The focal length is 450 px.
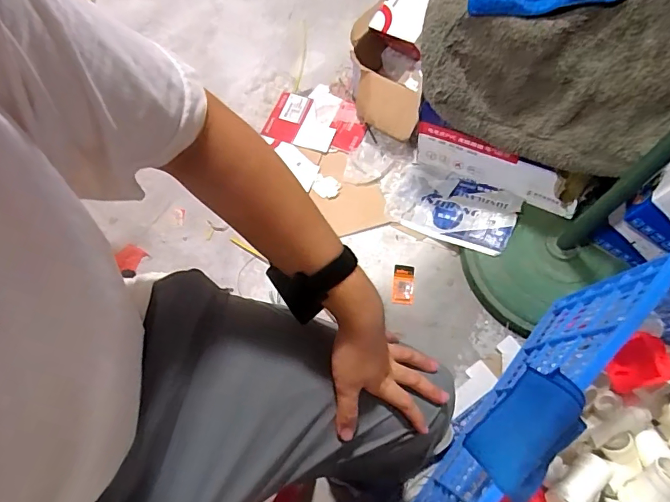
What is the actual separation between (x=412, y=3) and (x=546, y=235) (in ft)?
2.27

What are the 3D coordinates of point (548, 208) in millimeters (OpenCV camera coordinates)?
(519, -103, 1104)

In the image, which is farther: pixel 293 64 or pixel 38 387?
pixel 293 64

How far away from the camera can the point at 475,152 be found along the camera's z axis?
1127 mm

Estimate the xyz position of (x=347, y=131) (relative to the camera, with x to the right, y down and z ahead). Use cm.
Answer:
(3.6, -33.8, 128.5)

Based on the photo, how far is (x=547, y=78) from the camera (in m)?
0.87

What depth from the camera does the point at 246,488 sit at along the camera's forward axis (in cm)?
43.4

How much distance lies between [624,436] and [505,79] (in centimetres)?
70.0

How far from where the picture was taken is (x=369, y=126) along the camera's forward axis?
1265 millimetres

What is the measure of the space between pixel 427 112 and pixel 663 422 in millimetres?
799

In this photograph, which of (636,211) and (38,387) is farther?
(636,211)

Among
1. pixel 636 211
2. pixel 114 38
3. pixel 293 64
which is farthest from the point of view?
pixel 293 64

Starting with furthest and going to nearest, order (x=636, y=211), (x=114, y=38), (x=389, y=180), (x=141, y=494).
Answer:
(x=389, y=180), (x=636, y=211), (x=141, y=494), (x=114, y=38)

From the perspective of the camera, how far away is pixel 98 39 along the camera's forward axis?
272mm

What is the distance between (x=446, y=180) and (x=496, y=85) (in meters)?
0.31

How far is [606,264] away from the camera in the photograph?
3.529 feet

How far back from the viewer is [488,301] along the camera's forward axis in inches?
42.76

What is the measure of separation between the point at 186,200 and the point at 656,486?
112.1cm

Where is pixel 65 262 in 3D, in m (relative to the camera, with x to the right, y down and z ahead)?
(-0.165, 0.007, 0.279)

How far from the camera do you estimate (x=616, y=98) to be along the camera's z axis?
835 millimetres

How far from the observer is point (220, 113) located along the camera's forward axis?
0.37 metres

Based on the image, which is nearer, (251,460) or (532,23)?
(251,460)

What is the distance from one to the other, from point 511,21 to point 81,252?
85.3 centimetres
